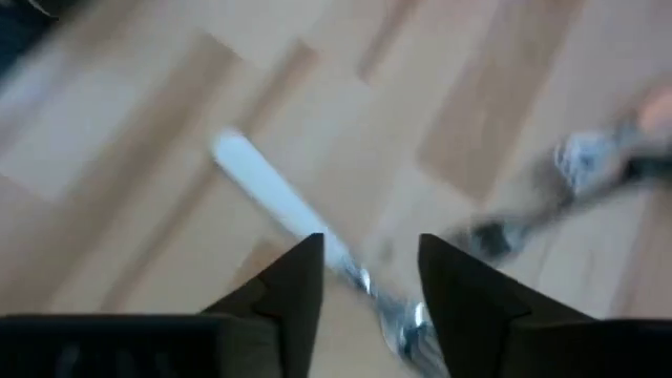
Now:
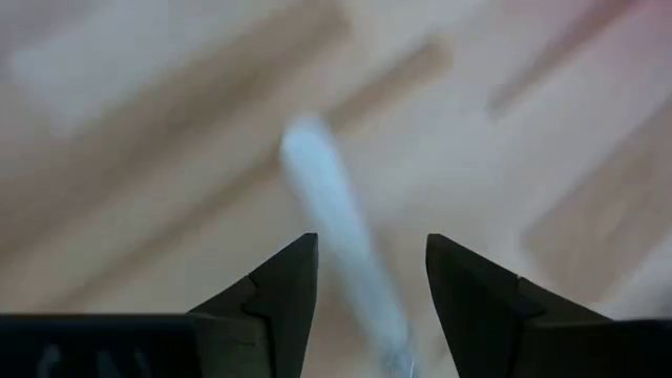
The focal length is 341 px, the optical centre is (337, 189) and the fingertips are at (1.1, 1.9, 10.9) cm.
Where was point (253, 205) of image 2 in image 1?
[212, 204]
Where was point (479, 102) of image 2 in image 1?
[349, 71]
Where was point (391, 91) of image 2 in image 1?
[280, 91]
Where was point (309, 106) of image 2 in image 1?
[224, 121]
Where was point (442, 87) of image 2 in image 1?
[318, 74]
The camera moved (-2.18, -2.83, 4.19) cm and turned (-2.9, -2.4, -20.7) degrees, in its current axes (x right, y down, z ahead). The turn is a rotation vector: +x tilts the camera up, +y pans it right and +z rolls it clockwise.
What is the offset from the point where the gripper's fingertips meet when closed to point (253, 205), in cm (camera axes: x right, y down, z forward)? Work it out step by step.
In image 1: (212, 204)
Lens distortion: small
Without the rotation = (212, 204) rotated by (2.9, 2.4, 20.7) degrees = (233, 145)
Shift in y = 145 - 205 = -60 px
Pixels from centre = 145 - 189 = -44 px
Depth = (focal length × move down - pixels from centre × move ahead) / shift = (341 × (-2.83) - (-44) × 4.19) / (-60) = (-965.03 - (-184.36)) / (-60) = -780.67 / (-60) = 13.0 cm
Right of the camera = (x - centre x) × depth / focal length = (253 - 337) × 13.0 / 341 = -3.2 cm
Down from the camera = (y - centre y) × depth / focal length = (205 - 189) × 13.0 / 341 = 0.6 cm
From the fingertips = (right, down, depth) - fingertips = (-3.2, 0.6, 13.0) - (1.1, 1.9, 10.9) = (-4.3, -1.3, 2.1) cm
If I closed now, would that point be between the fingertips? no
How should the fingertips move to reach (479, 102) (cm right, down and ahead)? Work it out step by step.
In image 1: (349, 71)
Lens distortion: small
Without the rotation = (349, 71) rotated by (2.9, 2.4, 20.7) degrees = (408, 66)
Shift in x = 408 - 479 = -71 px
Pixels from centre = 408 - 337 = 71 px
Depth = (focal length × move right - pixels from centre × move ahead) / shift = (341 × (-2.18) - 71 × 4.19) / (-71) = (-743.38 - 297.49) / (-71) = -1040.87 / (-71) = 14.7 cm
Right of the camera = (x - centre x) × depth / focal length = (479 - 337) × 14.7 / 341 = 6.1 cm
Down from the camera = (y - centre y) × depth / focal length = (102 - 189) × 14.7 / 341 = -3.8 cm
From the fingertips = (right, down, depth) - fingertips = (6.1, -3.8, 14.7) - (1.1, 1.9, 10.9) = (5.0, -5.7, 3.8) cm
If I closed now, would that point be between the fingertips? no
